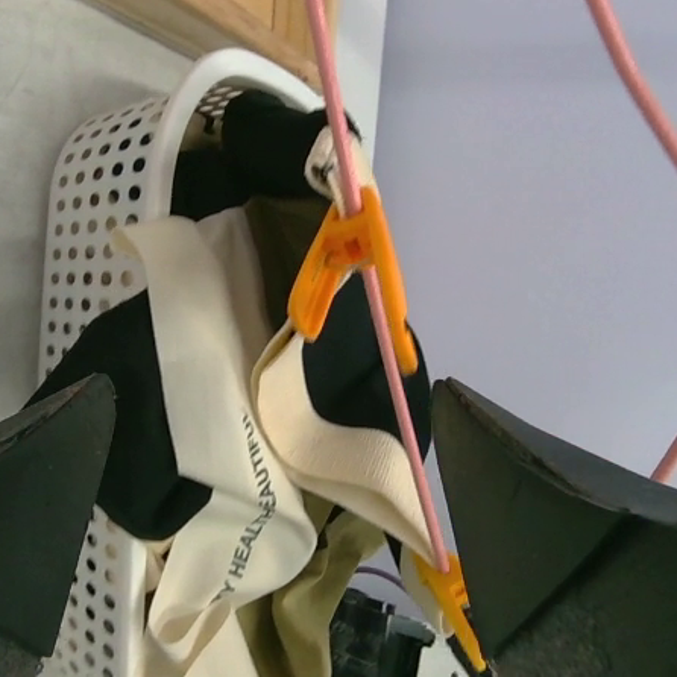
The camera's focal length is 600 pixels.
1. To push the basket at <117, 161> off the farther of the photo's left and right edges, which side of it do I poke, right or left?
left
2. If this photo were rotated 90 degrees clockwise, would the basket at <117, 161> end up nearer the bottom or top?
top
